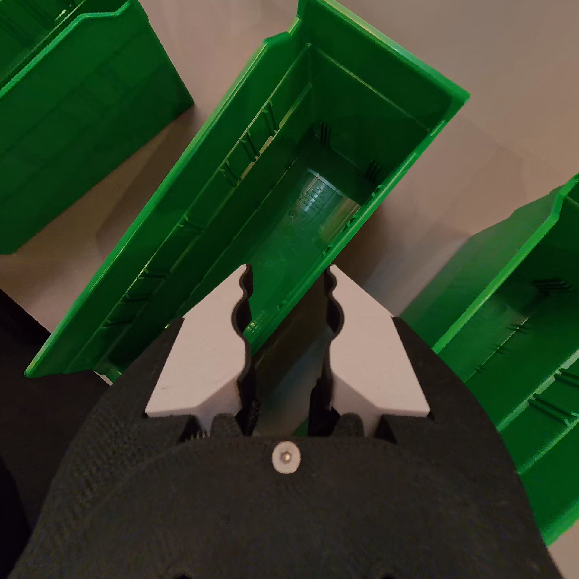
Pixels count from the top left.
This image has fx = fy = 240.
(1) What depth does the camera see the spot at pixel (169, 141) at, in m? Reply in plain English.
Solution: The estimated depth of the spot at pixel (169, 141) from the camera is 0.247 meters.
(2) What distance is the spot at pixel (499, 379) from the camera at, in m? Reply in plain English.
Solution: In camera coordinates, the spot at pixel (499, 379) has a depth of 0.188 meters.
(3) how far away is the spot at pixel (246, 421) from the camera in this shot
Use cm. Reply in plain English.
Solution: The range from the camera to the spot at pixel (246, 421) is 23.4 centimeters.
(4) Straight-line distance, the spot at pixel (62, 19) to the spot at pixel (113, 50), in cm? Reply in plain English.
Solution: The segment joining the spot at pixel (62, 19) and the spot at pixel (113, 50) has a length of 8.9 centimeters.
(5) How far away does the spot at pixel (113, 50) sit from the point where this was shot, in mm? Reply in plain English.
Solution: The depth of the spot at pixel (113, 50) is 163 millimeters.
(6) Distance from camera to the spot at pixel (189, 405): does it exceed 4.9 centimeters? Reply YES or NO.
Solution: YES
